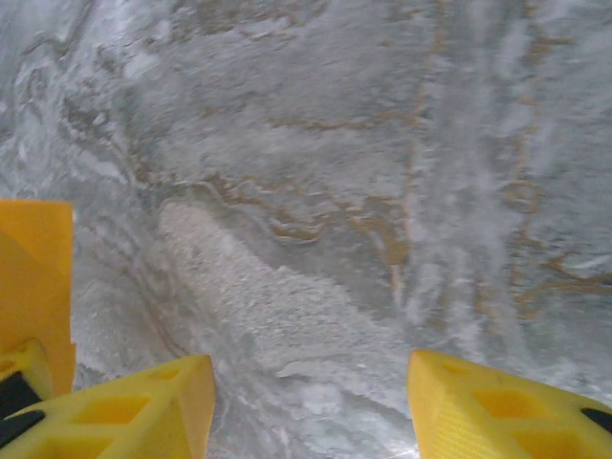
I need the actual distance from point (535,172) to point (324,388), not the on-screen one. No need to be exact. Around 127 mm.
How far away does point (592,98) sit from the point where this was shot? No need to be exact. It's about 109 mm away.
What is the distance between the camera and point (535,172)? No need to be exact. Approximately 119 mm.
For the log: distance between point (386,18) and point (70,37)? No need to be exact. Estimated: 272 mm.
